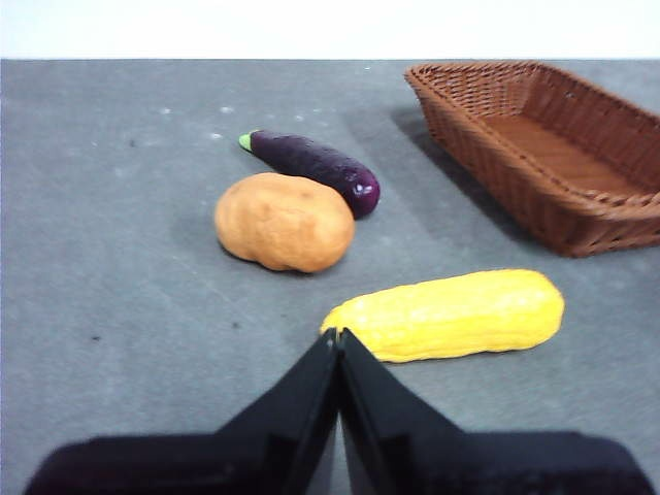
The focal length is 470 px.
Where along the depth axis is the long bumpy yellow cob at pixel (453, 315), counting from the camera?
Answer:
~241 mm.
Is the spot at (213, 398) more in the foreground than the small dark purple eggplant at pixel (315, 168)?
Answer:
Yes.
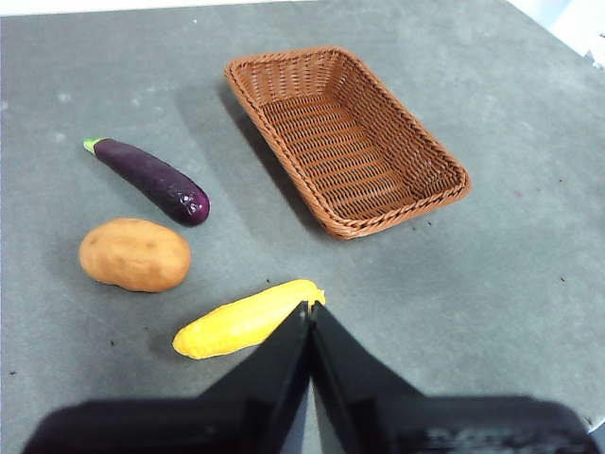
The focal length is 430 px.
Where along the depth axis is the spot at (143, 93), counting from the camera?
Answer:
~567 mm.
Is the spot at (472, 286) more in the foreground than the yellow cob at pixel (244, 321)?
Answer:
No.
